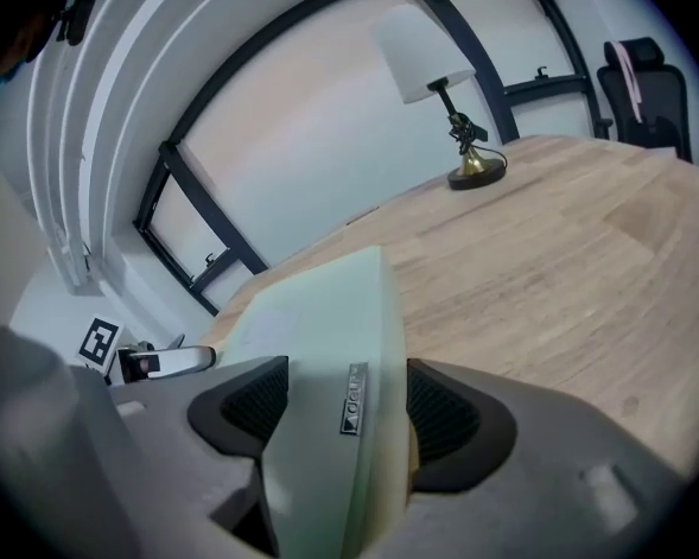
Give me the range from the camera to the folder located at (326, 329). 114 mm
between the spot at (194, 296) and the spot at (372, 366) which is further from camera The spot at (194, 296)
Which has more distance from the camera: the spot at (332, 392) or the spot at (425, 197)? The spot at (425, 197)
